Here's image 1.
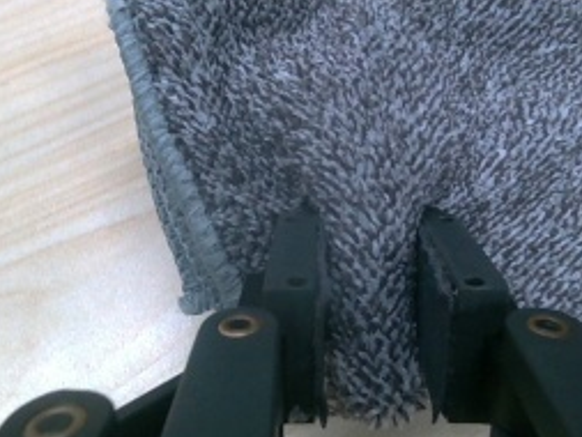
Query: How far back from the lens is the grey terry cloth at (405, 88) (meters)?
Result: 0.101 m
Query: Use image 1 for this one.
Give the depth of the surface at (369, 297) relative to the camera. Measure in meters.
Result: 0.089 m
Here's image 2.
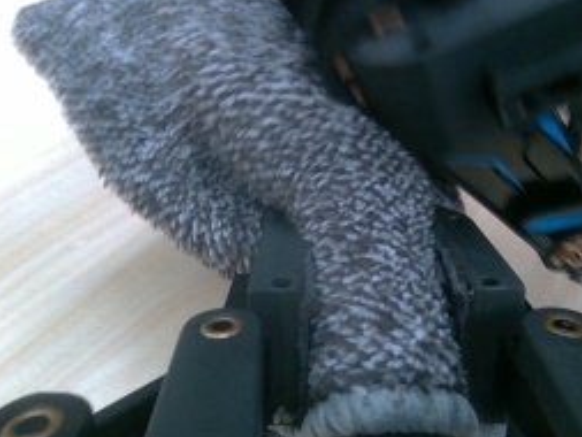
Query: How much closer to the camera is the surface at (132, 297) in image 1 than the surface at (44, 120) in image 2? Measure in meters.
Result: 0.087 m
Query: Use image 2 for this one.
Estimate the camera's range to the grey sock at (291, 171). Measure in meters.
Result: 0.096 m
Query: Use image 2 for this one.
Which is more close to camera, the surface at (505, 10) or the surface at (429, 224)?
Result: The surface at (505, 10)
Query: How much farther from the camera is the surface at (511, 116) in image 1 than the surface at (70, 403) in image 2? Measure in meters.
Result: 0.040 m
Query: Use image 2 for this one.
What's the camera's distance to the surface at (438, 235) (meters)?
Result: 0.091 m
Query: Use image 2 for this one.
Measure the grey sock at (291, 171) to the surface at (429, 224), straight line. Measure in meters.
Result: 0.028 m
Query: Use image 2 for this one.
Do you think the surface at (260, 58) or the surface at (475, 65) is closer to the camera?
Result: The surface at (475, 65)
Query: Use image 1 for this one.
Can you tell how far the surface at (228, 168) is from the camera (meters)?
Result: 0.097 m
